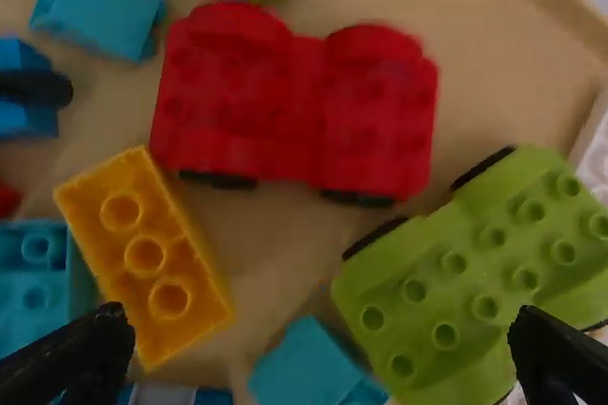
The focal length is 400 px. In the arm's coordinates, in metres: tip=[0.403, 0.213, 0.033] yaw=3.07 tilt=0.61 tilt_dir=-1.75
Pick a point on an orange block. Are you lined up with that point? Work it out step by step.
Orange block: pixel (142, 256)
Going straight down, the gripper lands at: (308, 296)
Offset right in the image ≈ -0.055 m
Offset up in the image ≈ 0.016 m
Image right, in the arm's axes = (cos(yaw), sin(yaw)) = (cos(3.07), sin(3.07)) = (-0.997, 0.072)
Image up, in the arm's axes = (-sin(yaw), cos(yaw)) = (-0.072, -0.997)
Move = offset right × image right + offset up × image up = -0.055 × (-0.997, 0.072) + 0.016 × (-0.072, -0.997) = (0.054, -0.020) m
Goal = tip + move = (0.403, 0.213) + (0.054, -0.020) = (0.457, 0.193) m
Length of the move = √(0.054² + (-0.020)²) = 0.058 m
Lined up (within 0.02 m)? 0.058 ≥ 0.02, so no
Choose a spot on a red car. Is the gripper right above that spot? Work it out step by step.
Red car: pixel (294, 105)
Going straight down, the gripper lands at: (308, 296)
Offset right in the image ≈ -0.006 m
Offset up in the image ≈ 0.066 m
Image right, in the arm's axes = (cos(yaw), sin(yaw)) = (cos(3.07), sin(3.07)) = (-0.997, 0.072)
Image up, in the arm's axes = (-sin(yaw), cos(yaw)) = (-0.072, -0.997)
Move = offset right × image right + offset up × image up = -0.006 × (-0.997, 0.072) + 0.066 × (-0.072, -0.997) = (0.001, -0.066) m
Goal = tip + move = (0.403, 0.213) + (0.001, -0.066) = (0.404, 0.147) m
Length of the move = √(0.001² + (-0.066)²) = 0.066 m
Lined up (within 0.02 m)? 0.066 ≥ 0.02, so no
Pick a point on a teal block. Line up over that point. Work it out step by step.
Teal block: pixel (26, 277)
Going straight down, the gripper lands at: (308, 296)
Offset right in the image ≈ -0.090 m
Offset up in the image ≈ 0.011 m
Image right, in the arm's axes = (cos(yaw), sin(yaw)) = (cos(3.07), sin(3.07)) = (-0.997, 0.072)
Image up, in the arm's axes = (-sin(yaw), cos(yaw)) = (-0.072, -0.997)
Move = offset right × image right + offset up × image up = -0.090 × (-0.997, 0.072) + 0.011 × (-0.072, -0.997) = (0.089, -0.017) m
Goal = tip + move = (0.403, 0.213) + (0.089, -0.017) = (0.492, 0.196) m
Length of the move = √(0.089² + (-0.017)²) = 0.091 m
Lined up to begin with (within 0.02 m)? 0.091 ≥ 0.02, so no
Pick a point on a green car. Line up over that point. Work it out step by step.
Green car: pixel (471, 292)
Going straight down, the gripper lands at: (308, 296)
Offset right in the image ≈ 0.050 m
Offset up in the image ≈ 0.005 m
Image right, in the arm's axes = (cos(yaw), sin(yaw)) = (cos(3.07), sin(3.07)) = (-0.997, 0.072)
Image up, in the arm's axes = (-sin(yaw), cos(yaw)) = (-0.072, -0.997)
Move = offset right × image right + offset up × image up = 0.050 × (-0.997, 0.072) + 0.005 × (-0.072, -0.997) = (-0.050, -0.001) m
Goal = tip + move = (0.403, 0.213) + (-0.050, -0.001) = (0.353, 0.212) m
Length of the move = √((-0.050)² + (-0.001)²) = 0.050 m
Lined up to begin with (within 0.02 m)? 0.050 ≥ 0.02, so no
